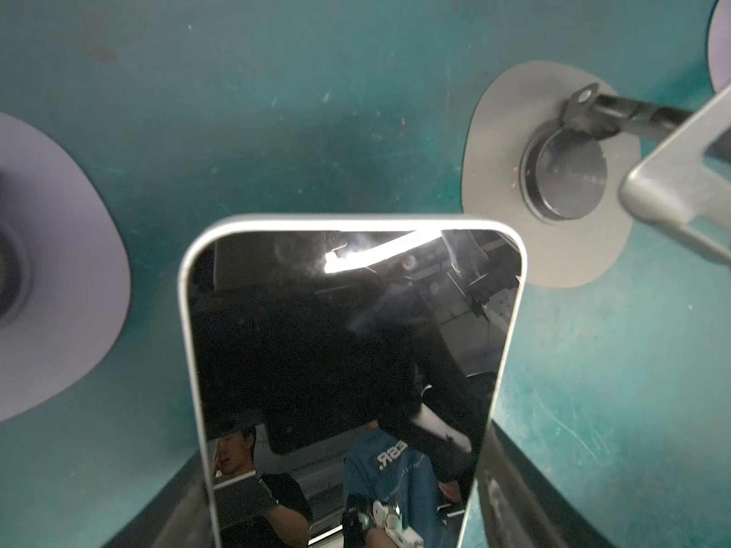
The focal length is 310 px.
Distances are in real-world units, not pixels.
spatial distance pixel 284,345 to pixel 160,308 = 0.056 m.
pixel 108,89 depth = 0.085 m.
which nearer pixel 160,308 vs pixel 633,252 = Pixel 160,308.
3D dist pixel 617,469 to pixel 633,252 = 0.091 m.
sensor-to-pixel 412,136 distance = 0.109 m.
pixel 617,469/pixel 284,345 farther from lens = Pixel 617,469.
viewer distance to pixel 98,257 = 0.087 m.
